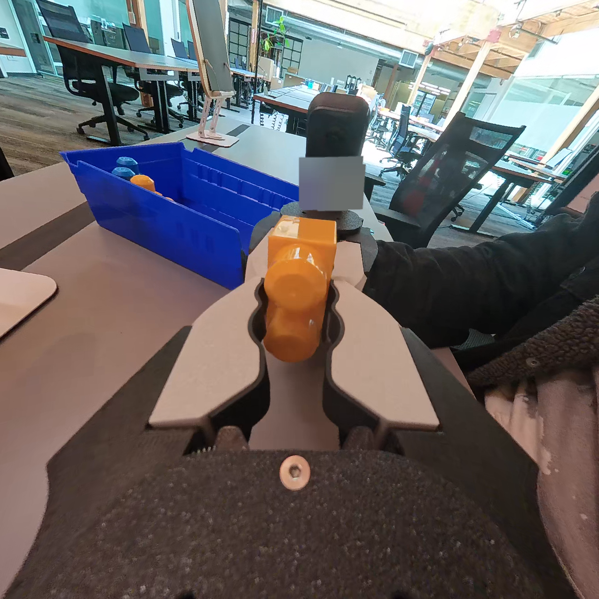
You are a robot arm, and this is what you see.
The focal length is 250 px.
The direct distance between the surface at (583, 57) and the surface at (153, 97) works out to six hundred eighty-three centimetres.
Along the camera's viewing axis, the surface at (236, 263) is thirty-one centimetres out.
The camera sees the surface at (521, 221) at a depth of three hundred eighty-five centimetres.
